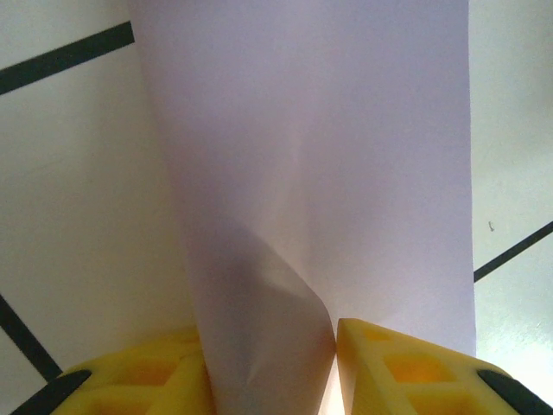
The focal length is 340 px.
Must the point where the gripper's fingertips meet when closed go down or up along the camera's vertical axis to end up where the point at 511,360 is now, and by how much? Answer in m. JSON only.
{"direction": "down", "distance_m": 0.021}

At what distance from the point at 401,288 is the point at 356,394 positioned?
0.039 meters

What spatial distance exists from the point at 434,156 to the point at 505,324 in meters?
0.070

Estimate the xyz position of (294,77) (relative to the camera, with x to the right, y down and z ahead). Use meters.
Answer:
(0.005, -0.031, 0.080)

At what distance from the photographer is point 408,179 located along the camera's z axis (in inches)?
3.78

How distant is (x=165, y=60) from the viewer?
0.071 meters

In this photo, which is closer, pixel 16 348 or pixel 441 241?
pixel 16 348

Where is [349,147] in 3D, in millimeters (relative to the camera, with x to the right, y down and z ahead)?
(19, -16, 88)

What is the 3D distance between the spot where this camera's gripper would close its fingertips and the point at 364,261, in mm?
31

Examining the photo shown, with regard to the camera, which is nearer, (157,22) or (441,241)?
(157,22)

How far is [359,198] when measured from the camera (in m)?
0.092

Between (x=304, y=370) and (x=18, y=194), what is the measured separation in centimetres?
7.5

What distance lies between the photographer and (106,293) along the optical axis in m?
0.078

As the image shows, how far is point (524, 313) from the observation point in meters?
0.121

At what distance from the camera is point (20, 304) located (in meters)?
0.073

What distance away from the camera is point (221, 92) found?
7.6cm

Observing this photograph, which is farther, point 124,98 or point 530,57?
point 530,57

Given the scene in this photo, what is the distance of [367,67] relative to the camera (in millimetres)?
85

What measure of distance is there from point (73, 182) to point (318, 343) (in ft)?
0.228

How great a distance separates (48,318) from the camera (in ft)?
0.246

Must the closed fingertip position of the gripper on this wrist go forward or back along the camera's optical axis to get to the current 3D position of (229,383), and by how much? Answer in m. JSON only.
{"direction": "back", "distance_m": 0.022}

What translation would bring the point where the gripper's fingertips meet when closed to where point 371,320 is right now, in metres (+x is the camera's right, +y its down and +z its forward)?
(0.028, -0.001, 0.009)

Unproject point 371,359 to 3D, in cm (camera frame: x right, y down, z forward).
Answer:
(1.9, 3.0, 6.8)

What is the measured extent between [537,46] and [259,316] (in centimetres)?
11.0

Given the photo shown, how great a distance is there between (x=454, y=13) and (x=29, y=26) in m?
0.098
